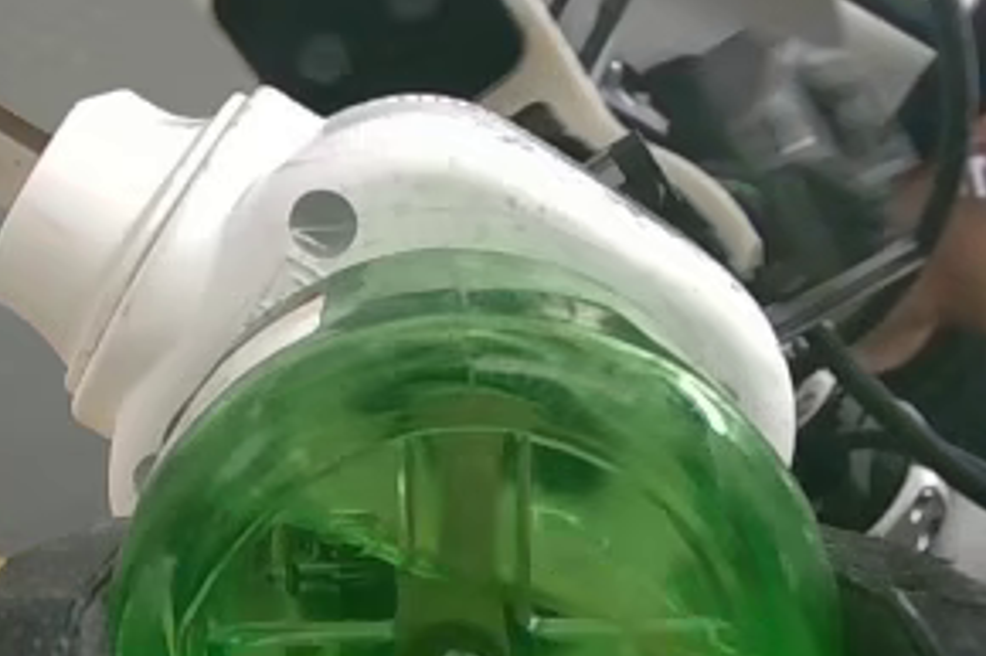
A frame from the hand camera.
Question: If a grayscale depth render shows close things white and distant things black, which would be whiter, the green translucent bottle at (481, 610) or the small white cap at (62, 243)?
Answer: the green translucent bottle

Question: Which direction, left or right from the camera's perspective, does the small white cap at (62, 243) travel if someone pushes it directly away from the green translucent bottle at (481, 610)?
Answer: left

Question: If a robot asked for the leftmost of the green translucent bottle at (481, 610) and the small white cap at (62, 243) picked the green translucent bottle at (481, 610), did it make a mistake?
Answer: yes

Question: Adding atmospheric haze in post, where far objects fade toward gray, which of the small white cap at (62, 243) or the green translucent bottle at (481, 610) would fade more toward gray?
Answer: the small white cap

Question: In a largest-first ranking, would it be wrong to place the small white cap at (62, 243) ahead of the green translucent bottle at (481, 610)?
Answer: yes

